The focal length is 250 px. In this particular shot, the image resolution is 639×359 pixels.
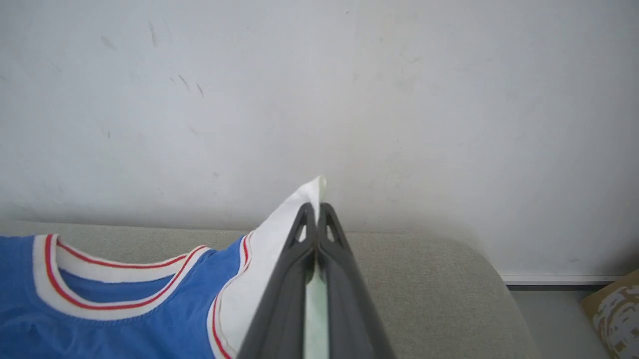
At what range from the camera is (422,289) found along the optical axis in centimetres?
32.3

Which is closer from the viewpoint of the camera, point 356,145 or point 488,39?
point 488,39

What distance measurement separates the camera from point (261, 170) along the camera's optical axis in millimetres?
419

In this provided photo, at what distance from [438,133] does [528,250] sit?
1.356 feet

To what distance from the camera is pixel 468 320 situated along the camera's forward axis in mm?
294

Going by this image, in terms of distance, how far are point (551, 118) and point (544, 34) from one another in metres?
0.119

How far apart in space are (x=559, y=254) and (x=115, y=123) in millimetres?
909

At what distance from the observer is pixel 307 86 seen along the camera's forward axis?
311mm

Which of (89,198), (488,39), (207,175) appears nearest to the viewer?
(488,39)

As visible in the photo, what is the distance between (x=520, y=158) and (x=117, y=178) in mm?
689

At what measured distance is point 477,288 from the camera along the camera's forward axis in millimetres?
330

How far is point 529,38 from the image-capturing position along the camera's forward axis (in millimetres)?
253

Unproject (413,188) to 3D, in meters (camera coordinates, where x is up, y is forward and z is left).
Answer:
(-0.017, 0.420, -0.163)

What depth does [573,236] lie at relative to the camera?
48.8 centimetres

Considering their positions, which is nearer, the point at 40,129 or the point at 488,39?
the point at 488,39

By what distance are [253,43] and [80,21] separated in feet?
0.674

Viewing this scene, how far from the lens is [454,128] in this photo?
0.335 m

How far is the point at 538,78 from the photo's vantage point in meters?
0.281

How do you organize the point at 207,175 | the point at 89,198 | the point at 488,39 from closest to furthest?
1. the point at 488,39
2. the point at 207,175
3. the point at 89,198

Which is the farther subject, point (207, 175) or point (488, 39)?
point (207, 175)

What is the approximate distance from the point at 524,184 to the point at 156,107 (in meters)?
0.581

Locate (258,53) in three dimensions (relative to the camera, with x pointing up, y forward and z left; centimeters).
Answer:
(14.5, 28.8, 6.8)

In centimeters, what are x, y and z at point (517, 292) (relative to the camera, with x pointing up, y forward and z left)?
(-30.3, 63.4, -53.1)
